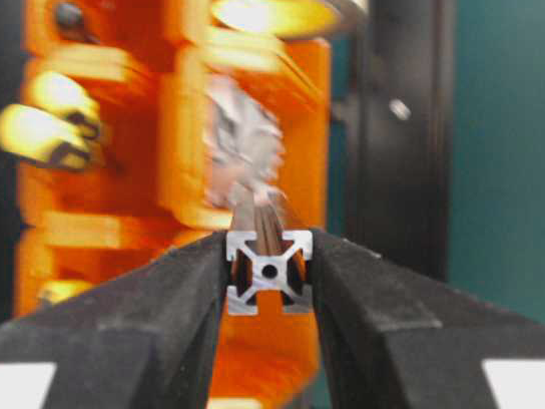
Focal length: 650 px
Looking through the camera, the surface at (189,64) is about 0.395 meters away.
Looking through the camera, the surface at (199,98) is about 0.395 meters away.
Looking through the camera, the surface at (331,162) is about 0.536 meters away.
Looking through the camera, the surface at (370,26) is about 0.532 meters away.
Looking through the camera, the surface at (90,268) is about 0.482 meters away.
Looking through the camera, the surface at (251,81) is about 0.433 meters away.
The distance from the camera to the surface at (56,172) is 0.423 meters.
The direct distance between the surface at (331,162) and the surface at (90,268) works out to 0.208 meters.
